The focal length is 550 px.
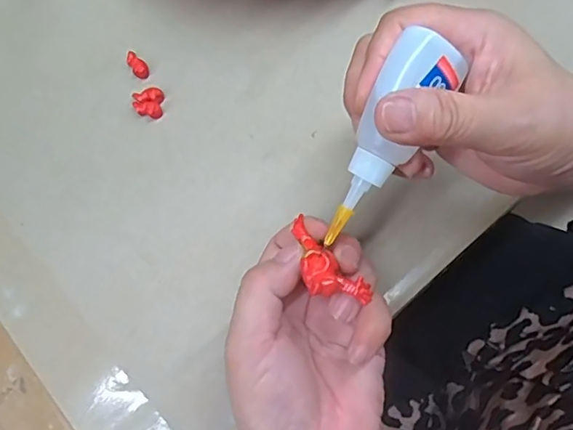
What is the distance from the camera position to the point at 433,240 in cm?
29.9

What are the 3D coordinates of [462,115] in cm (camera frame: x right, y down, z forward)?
(6.5, -3.7, 20.2)

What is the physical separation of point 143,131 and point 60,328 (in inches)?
4.73

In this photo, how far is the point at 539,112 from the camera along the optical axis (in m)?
0.208

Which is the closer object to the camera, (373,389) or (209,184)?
(373,389)

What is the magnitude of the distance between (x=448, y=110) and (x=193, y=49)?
194 millimetres

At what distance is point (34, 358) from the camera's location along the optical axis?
292 mm

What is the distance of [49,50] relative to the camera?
351 millimetres

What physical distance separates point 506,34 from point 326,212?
12.5 cm

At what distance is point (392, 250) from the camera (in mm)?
300

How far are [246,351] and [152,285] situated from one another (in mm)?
90

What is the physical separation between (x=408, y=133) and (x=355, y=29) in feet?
0.523

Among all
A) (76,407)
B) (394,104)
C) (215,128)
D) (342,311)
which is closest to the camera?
(394,104)

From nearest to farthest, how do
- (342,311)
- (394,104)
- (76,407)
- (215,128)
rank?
(394,104)
(342,311)
(76,407)
(215,128)

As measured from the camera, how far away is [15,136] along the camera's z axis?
1.087 feet

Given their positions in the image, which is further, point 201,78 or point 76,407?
point 201,78

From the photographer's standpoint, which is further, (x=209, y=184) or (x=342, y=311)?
(x=209, y=184)

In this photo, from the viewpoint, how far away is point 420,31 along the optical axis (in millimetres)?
211

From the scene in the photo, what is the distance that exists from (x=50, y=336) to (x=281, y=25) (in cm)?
22.7

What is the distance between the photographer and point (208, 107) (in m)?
0.330

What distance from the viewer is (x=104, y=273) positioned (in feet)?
0.981

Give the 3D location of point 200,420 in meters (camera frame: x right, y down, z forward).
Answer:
(-0.044, 0.105, 0.280)

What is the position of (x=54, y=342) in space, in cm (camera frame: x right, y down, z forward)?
(-12.3, 6.8, 29.2)
